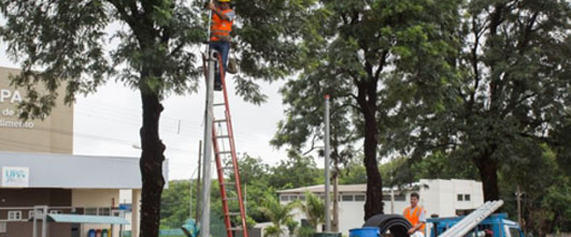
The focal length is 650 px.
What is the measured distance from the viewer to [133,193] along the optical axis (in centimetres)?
3614

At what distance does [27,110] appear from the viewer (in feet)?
63.1

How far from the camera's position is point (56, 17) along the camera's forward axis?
51.8 feet

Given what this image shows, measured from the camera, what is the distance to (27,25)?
1660 cm

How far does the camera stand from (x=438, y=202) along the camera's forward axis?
54278 mm

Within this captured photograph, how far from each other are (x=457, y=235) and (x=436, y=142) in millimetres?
15620

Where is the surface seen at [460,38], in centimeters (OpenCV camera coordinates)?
(770, -355, 2829)

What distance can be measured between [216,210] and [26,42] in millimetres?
50816

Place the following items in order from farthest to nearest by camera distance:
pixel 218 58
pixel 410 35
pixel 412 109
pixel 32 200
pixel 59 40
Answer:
1. pixel 32 200
2. pixel 412 109
3. pixel 410 35
4. pixel 59 40
5. pixel 218 58

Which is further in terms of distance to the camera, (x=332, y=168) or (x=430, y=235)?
(x=332, y=168)

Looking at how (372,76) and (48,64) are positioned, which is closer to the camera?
(48,64)

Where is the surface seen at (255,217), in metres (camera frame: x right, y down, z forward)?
(-3.14, 10.34, 67.81)

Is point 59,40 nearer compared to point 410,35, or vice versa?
point 59,40

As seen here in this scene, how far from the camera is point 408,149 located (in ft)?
94.5

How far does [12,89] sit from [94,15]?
27.6 m

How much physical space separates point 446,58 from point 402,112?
2.73 meters

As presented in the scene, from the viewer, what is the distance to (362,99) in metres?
22.5

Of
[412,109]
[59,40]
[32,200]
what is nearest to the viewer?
[59,40]

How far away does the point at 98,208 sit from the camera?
35.9 m

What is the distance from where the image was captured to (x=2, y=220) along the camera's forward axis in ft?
100

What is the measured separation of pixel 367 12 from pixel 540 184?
12.9m

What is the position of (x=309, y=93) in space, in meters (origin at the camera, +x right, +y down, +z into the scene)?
(0.84, -0.88, 23.04)

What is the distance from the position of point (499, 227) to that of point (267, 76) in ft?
23.4
